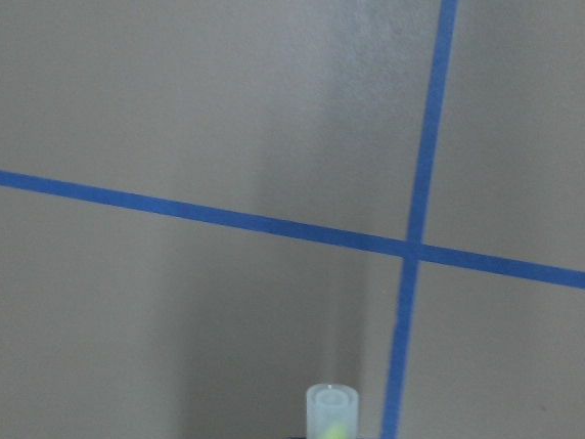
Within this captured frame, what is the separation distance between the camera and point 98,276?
0.31 metres

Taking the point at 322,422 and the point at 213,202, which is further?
the point at 213,202

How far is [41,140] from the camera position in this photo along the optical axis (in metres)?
0.32

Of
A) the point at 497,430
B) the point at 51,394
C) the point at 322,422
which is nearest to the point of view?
the point at 322,422

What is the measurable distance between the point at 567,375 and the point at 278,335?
174mm

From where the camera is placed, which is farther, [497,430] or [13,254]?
[13,254]

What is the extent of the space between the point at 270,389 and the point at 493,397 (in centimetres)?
13.5

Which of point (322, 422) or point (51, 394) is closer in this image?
point (322, 422)

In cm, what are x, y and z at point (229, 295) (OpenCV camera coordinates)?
(-4.0, 4.8, 30.2)

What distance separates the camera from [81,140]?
31.5cm

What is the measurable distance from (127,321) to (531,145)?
278mm

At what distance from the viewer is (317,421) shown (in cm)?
16.4

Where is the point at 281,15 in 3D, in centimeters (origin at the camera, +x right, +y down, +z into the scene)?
(-0.7, -13.3, 30.7)

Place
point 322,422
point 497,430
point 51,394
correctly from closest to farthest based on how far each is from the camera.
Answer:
point 322,422
point 497,430
point 51,394

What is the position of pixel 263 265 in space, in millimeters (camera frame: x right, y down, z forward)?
(-19, 29, 301)

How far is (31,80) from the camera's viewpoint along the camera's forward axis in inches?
12.61

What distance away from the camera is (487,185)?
0.29 meters

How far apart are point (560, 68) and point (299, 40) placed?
164mm

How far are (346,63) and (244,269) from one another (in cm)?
14.7

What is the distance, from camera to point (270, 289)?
11.80 inches

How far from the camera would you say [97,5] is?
1.044 feet

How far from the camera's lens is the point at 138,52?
314mm

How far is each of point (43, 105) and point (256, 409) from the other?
0.807 ft
